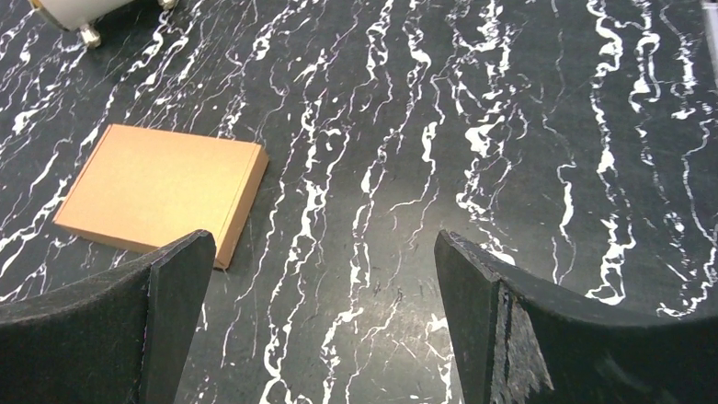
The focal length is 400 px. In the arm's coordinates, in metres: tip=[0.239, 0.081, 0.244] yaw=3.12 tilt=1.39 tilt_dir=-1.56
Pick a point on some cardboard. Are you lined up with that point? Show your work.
Cardboard: pixel (167, 183)
Spot straight below the gripper: (375, 340)
Offset right in the picture ≈ -0.210 m
Offset up in the picture ≈ 0.158 m
Picture right, in the arm's axes = (cos(yaw), sin(yaw)) = (cos(3.12), sin(3.12)) = (-1.000, 0.022)
Picture up, in the arm's axes = (-sin(yaw), cos(yaw)) = (-0.022, -1.000)
Move = offset right × picture right + offset up × picture up = -0.210 × (-1.000, 0.022) + 0.158 × (-0.022, -1.000) = (0.207, -0.163) m
Goal = tip + move = (0.239, 0.081) + (0.207, -0.163) = (0.446, -0.082) m
Length of the move = √(0.207² + (-0.163)²) = 0.263 m
Lined up (within 0.02 m)? 0.263 ≥ 0.02, so no
